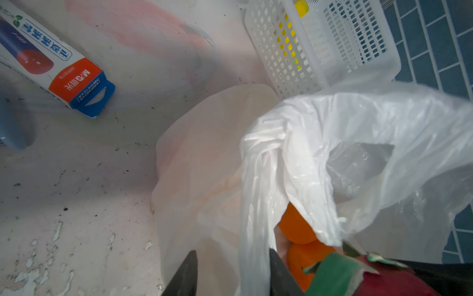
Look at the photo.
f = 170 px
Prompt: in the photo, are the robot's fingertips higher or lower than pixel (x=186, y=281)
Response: In the photo, the robot's fingertips appear higher than pixel (x=186, y=281).

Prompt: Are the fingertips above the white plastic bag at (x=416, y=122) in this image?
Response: No.

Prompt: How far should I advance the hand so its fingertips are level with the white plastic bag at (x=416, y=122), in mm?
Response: 33 mm from the fingertips.

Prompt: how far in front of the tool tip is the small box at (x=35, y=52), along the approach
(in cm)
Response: 12.2 cm or so.

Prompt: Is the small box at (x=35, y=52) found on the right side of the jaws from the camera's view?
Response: no

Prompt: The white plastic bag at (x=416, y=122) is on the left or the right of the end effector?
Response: From what I can see, right.

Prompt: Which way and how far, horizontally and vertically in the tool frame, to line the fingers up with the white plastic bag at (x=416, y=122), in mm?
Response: It's 108 mm right and 62 mm up in the gripper's frame.

